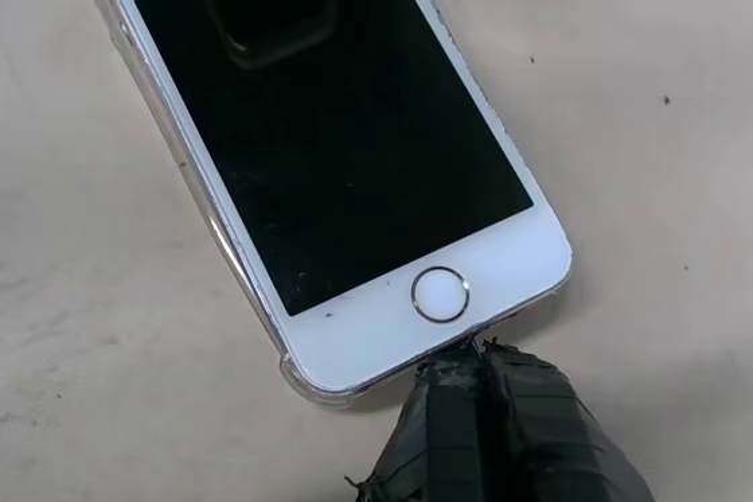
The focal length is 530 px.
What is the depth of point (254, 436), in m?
0.100
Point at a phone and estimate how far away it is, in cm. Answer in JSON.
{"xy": [381, 218], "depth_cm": 10.1}
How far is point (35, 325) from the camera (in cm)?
9.8
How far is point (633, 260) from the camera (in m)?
0.120
